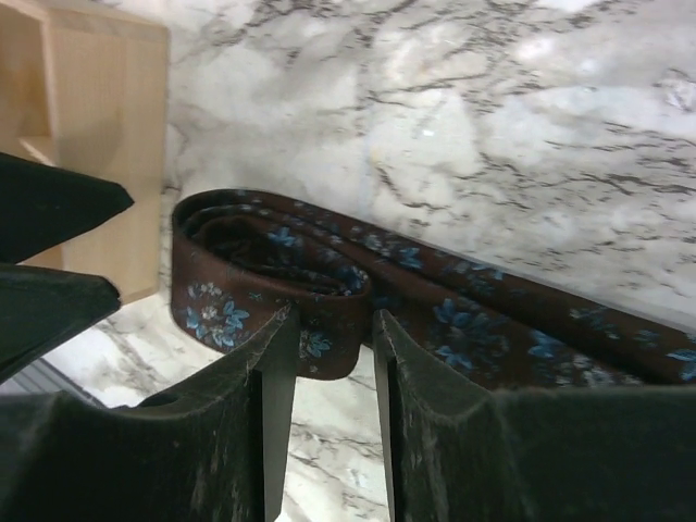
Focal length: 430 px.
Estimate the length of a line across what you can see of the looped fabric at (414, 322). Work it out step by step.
Physical span ≈ 15.5 cm
Opposite edges: (173, 249), (619, 384)
Span in pixels = √((619 − 173)² + (384 − 249)²) = 466 px
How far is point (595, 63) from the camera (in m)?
0.12
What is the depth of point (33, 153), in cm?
23.5
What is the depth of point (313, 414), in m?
0.23
